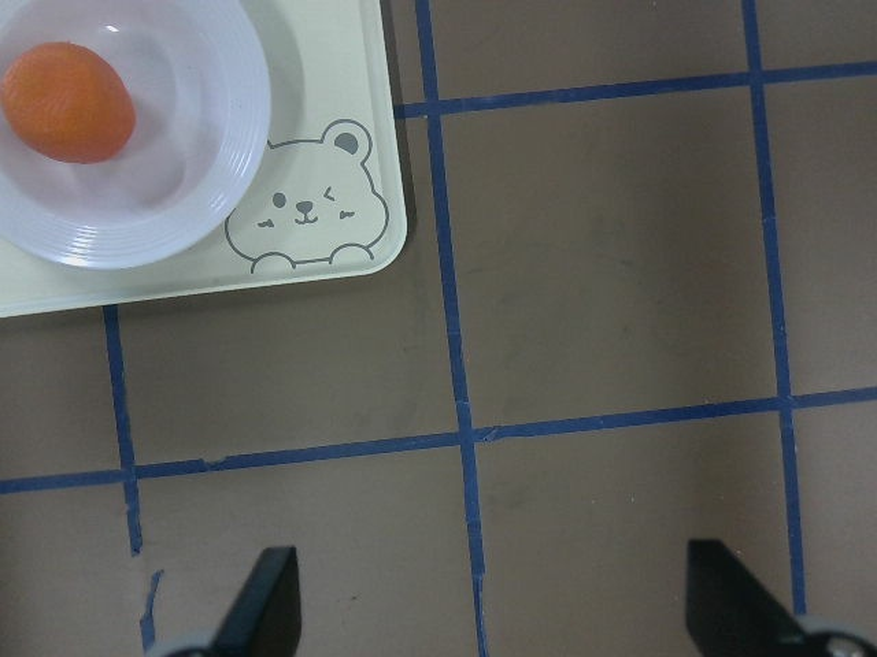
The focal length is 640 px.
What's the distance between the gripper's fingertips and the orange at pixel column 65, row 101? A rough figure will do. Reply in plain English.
The straight-line distance between the gripper tips and the orange at pixel column 65, row 101 is 38 cm.
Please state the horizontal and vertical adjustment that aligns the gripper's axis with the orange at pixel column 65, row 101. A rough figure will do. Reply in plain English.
To line the gripper up with the orange at pixel column 65, row 101 in its own frame, it should move 24 cm left and 17 cm up.
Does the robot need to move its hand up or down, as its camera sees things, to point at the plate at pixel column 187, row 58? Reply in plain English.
Going by the hand-eye camera, the hand must shift toward the plate at pixel column 187, row 58 up.
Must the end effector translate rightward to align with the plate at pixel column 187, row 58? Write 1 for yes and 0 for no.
0
